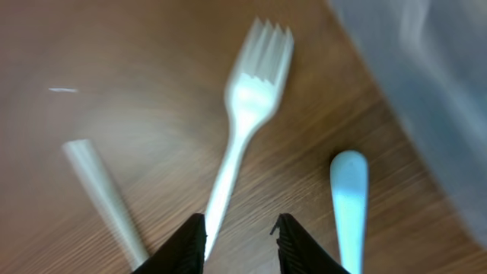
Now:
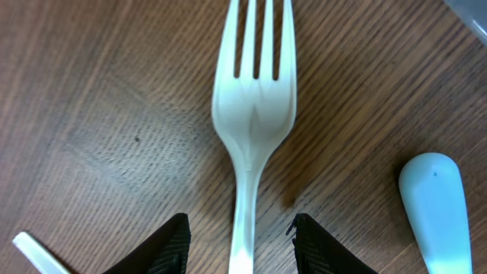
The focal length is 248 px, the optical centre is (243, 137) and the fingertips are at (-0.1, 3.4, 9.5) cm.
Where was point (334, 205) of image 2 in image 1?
[288, 172]
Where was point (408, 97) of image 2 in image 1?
[347, 115]
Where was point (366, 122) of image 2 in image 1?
[319, 124]
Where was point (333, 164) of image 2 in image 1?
[293, 144]
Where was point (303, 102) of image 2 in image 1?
[284, 102]
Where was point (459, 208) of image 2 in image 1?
[361, 189]
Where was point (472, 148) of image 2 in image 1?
[381, 155]
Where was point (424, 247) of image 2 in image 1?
[336, 212]
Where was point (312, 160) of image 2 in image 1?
[281, 139]
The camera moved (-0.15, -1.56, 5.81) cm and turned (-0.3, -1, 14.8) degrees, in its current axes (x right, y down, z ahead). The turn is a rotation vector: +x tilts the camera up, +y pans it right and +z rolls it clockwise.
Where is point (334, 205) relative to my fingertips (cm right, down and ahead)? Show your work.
Match in image 1: (288, 172)
Lens distortion: small
With the camera's turn undone = (288, 172) rotated by (0.3, 1, -14.8) degrees = (300, 158)
Shift in y = 158 − 205 = -47 px
Pixels from centre = 158 − 137 = 21 px
Depth = (focal length × move down − pixels from centre × move ahead) / shift = (248 × (-1.56) − 21 × 5.81) / (-47) = (-386.88 − 122.01) / (-47) = -508.89 / (-47) = 10.8 cm
Right of the camera = (x − centre x) × depth / focal length = (334 − 243) × 10.8 / 248 = 4.0 cm
Down from the camera = (y − centre y) × depth / focal length = (205 − 137) × 10.8 / 248 = 3.0 cm
From the fingertips = (right, down, depth) − fingertips = (4.0, 3.0, 10.8) − (-0.1, 3.4, 9.5) = (4.1, -0.4, 1.3) cm
Is that point where the fingertips would close? maybe
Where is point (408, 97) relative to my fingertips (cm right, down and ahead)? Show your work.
Match in image 1: (347, 115)
Lens distortion: small
With the camera's turn undone = (347, 115) rotated by (0.3, 1, -14.8) degrees = (343, 87)
Shift in x = 343 − 408 = -65 px
Pixels from centre = 343 − 243 = 100 px
Depth = (focal length × move right − pixels from centre × move ahead) / shift = (248 × (-0.15) − 100 × 5.81) / (-65) = (-37.2 − 581) / (-65) = -618.2 / (-65) = 9.5 cm
Right of the camera = (x − centre x) × depth / focal length = (408 − 243) × 9.5 / 248 = 6.3 cm
Down from the camera = (y − centre y) × depth / focal length = (97 − 137) × 9.5 / 248 = -1.5 cm
From the fingertips = (right, down, depth) − fingertips = (6.3, -1.5, 9.5) − (-0.1, 3.4, 9.5) = (6.4, -4.9, 0.0) cm
Is that point where the fingertips would close? no
